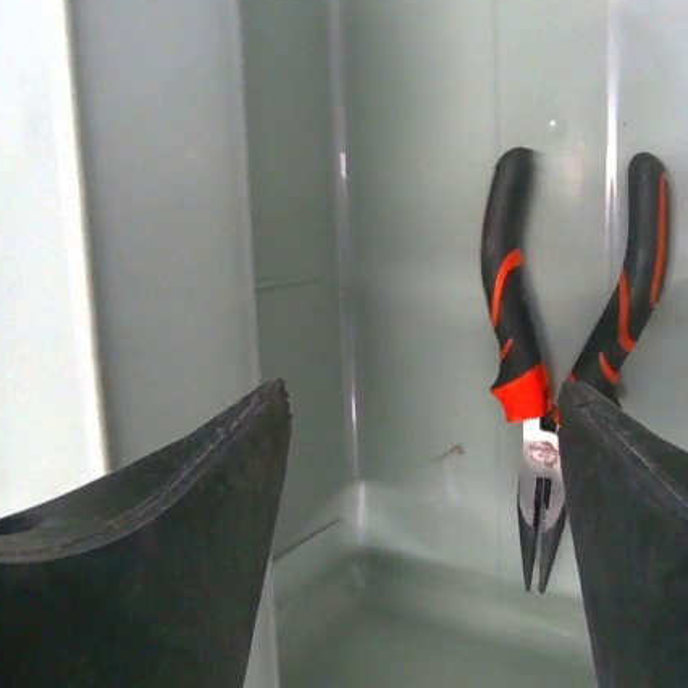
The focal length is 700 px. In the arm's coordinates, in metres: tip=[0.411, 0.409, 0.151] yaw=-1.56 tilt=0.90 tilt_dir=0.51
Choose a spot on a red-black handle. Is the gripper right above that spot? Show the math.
Red-black handle: pixel (522, 393)
Where the gripper would land: (577, 322)
Error right in the image ≈ -0.013 m
Error up in the image ≈ -0.024 m
Image right, in the arm's axes = (cos(yaw), sin(yaw)) = (cos(-1.56), sin(-1.56)) = (0.011, -1.000)
Image up, in the arm's axes = (-sin(yaw), cos(yaw)) = (1.000, 0.011)
Move = error right * image right + error up * image up = -0.013 * (0.011, -1.000) + (-0.024) * (1.000, 0.011) = (-0.024, 0.013) m
Goal = tip + move = (0.411, 0.409) + (-0.024, 0.013) = (0.387, 0.422) m
Distance to move = sqrt((-0.024)^2 + 0.013^2) = 0.027 m
Lined up (within 0.02 m)? 0.027 >= 0.02, so no
